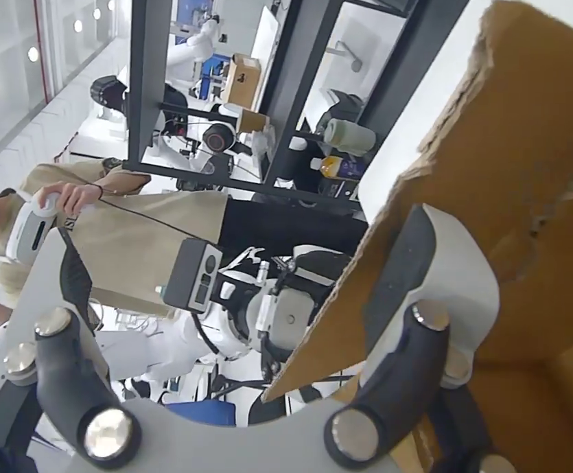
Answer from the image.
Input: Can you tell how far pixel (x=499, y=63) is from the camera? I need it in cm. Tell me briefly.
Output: 9.0cm.
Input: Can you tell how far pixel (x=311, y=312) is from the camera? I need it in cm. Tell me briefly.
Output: 33.7cm.
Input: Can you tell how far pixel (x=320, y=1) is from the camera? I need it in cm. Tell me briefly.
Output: 53.2cm.
